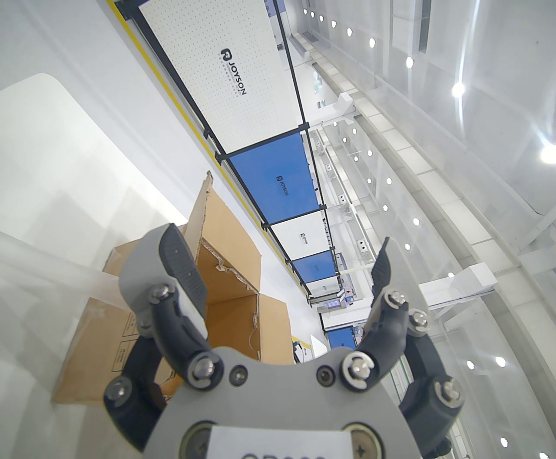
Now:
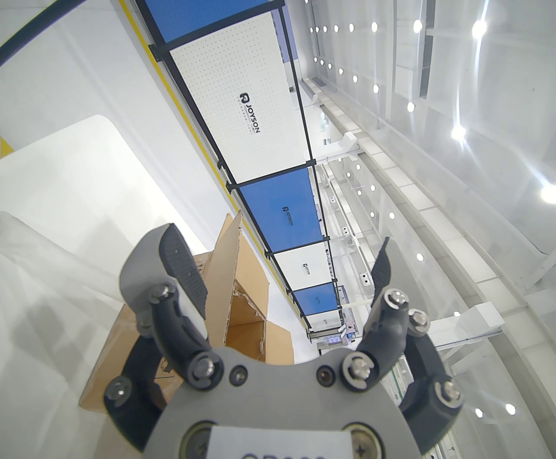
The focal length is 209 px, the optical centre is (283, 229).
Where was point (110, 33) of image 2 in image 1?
out of view
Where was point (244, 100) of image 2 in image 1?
[226, 57]
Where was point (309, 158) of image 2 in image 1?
[302, 122]
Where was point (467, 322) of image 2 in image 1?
[460, 282]
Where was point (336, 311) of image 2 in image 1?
[334, 277]
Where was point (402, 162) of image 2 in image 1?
[400, 124]
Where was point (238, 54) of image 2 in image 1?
[215, 3]
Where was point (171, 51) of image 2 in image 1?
[140, 6]
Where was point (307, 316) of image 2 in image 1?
[306, 284]
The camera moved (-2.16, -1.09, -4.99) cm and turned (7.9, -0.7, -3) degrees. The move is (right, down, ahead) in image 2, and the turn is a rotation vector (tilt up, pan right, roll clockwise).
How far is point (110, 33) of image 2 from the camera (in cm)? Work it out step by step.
Same point in image 1: out of view, so can't triangulate
Depth ≈ 120.6 cm
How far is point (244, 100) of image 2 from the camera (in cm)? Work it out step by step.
Same point in image 1: (226, 57)
Lens distortion: too large to triangulate
Depth ≈ 202.6 cm
